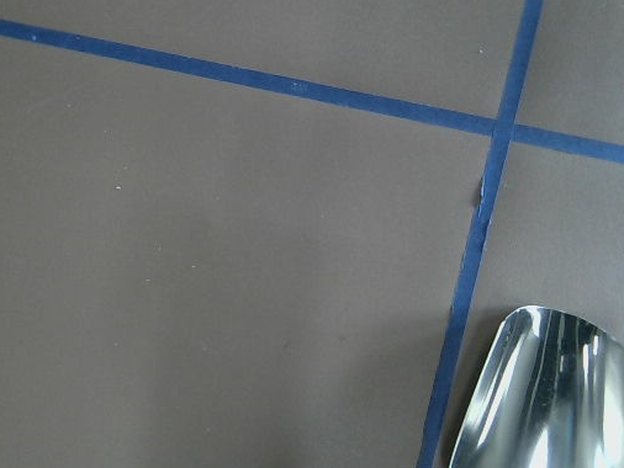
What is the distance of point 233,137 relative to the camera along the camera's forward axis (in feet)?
1.114

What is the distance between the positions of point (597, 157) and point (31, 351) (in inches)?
13.90

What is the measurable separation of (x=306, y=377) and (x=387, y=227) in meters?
0.100

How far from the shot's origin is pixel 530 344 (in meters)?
0.322

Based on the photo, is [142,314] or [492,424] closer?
[492,424]

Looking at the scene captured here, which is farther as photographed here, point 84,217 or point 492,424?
point 84,217

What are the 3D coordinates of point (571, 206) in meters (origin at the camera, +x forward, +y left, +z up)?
(0.332, -0.147, 0.016)

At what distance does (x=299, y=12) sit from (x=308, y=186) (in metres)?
0.103

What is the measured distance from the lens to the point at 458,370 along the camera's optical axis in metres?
0.332

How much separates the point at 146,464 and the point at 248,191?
0.176 m

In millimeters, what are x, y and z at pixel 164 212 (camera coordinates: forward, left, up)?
(340, 89, 13)

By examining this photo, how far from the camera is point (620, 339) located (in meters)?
0.330

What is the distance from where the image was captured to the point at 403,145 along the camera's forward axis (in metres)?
0.336

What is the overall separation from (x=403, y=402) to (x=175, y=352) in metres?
0.138

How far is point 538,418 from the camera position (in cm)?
31.7

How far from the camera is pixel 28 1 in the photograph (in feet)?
1.136

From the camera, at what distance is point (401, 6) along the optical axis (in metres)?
0.338

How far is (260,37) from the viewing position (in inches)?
13.41

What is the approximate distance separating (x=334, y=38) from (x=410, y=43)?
0.144 ft

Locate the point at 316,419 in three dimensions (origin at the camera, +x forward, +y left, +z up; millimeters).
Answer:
(334, -2, -109)

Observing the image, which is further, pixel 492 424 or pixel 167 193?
pixel 167 193
